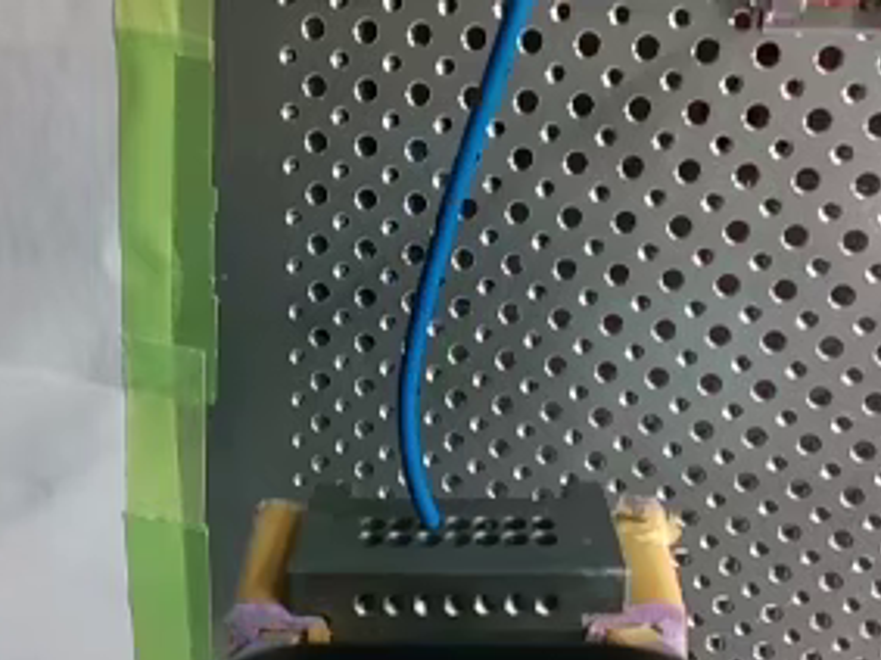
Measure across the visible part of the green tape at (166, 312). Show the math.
Actual span ≈ 4.0 cm
Edges: (126, 356), (213, 356)
Span in pixels = 213 - 126 = 87 px
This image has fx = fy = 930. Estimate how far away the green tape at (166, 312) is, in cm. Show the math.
Depth = focal length * actual span / span in pixels = 930 * 4.0 / 87 = 42.8 cm
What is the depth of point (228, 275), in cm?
38.6
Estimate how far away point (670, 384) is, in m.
0.364
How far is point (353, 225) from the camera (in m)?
0.363
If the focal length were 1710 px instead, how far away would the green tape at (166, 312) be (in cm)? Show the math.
Depth = focal length * actual span / span in pixels = 1710 * 4.0 / 87 = 78.6 cm
